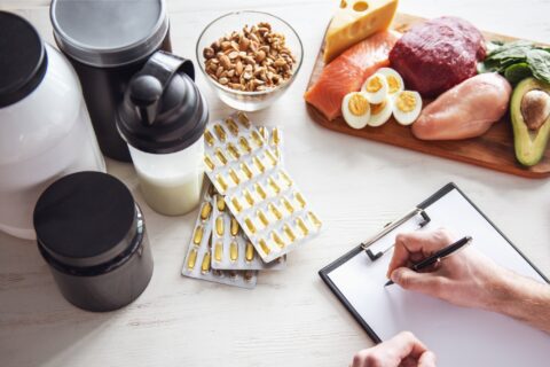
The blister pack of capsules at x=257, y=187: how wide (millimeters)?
80
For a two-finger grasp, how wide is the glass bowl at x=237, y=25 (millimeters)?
132
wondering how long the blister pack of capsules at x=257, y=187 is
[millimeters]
174
